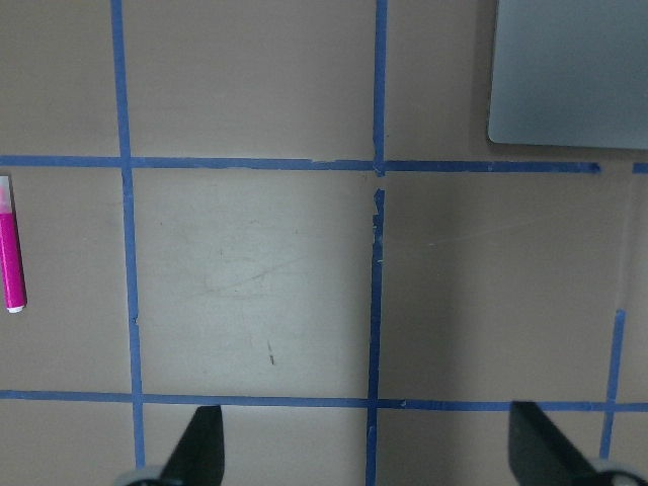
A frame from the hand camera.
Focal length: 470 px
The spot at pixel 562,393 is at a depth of 19.1 inches.
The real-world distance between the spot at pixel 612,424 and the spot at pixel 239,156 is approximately 18.3 inches.
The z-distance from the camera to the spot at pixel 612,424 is 19.2 inches.
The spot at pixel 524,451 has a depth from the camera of 4.8 inches.
